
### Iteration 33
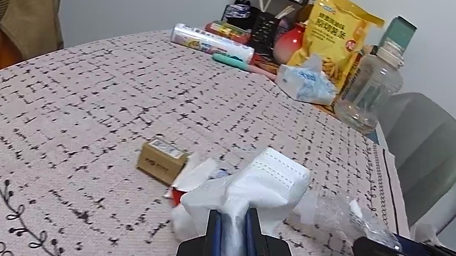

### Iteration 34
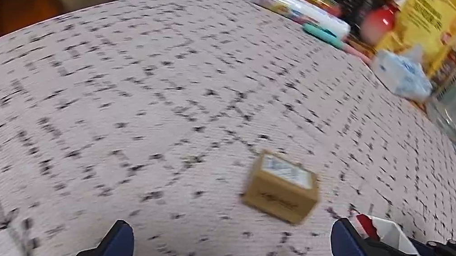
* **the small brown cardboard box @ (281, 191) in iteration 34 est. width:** 48 mm.
